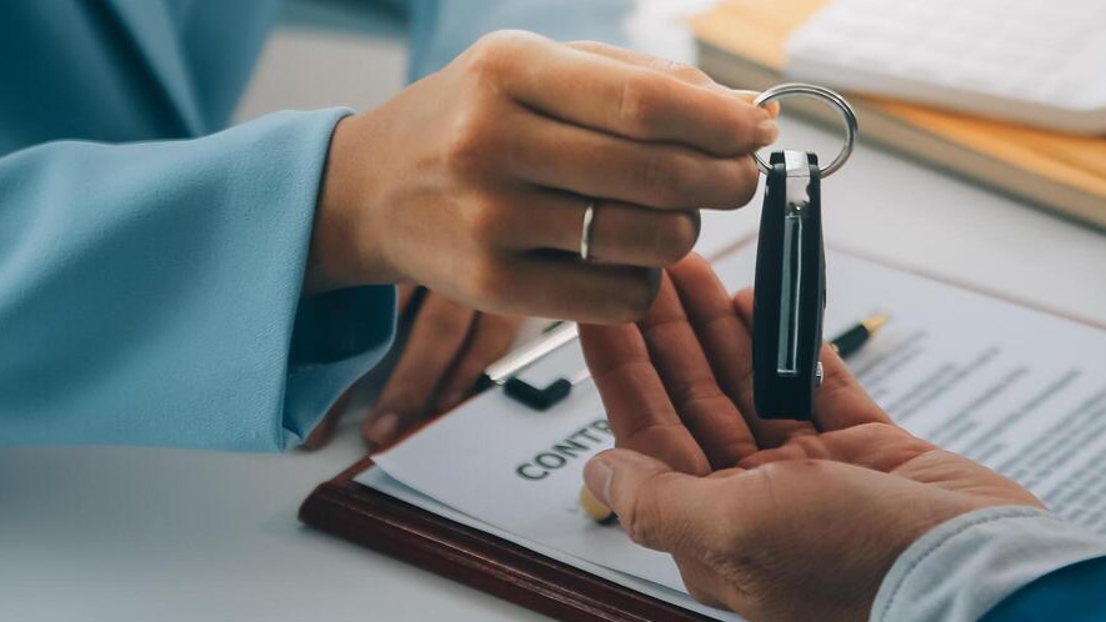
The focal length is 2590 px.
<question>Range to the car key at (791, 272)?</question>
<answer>It's about 612 mm away.</answer>
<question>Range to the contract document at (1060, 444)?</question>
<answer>It's about 679 mm away.</answer>
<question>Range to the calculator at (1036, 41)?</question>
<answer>It's about 848 mm away.</answer>
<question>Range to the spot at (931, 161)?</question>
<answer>It's about 837 mm away.</answer>
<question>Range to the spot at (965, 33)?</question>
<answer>It's about 857 mm away.</answer>
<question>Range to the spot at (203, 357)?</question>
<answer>It's about 653 mm away.</answer>
